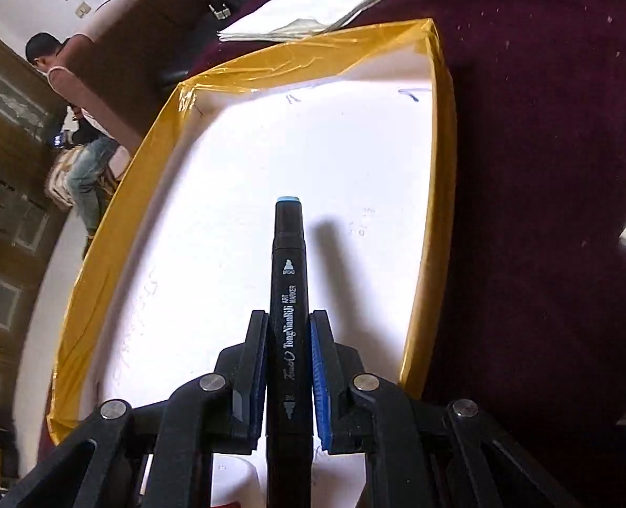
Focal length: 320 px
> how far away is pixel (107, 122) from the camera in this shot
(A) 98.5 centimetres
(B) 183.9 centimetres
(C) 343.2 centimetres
A
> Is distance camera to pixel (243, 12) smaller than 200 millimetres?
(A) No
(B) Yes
A
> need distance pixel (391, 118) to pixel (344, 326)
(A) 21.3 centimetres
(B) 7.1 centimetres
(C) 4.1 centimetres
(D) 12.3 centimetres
D
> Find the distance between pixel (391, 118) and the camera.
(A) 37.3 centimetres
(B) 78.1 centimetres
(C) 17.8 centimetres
C
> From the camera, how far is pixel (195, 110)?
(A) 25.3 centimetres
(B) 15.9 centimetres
A
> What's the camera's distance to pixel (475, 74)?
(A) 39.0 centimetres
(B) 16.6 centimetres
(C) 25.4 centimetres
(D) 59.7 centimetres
B
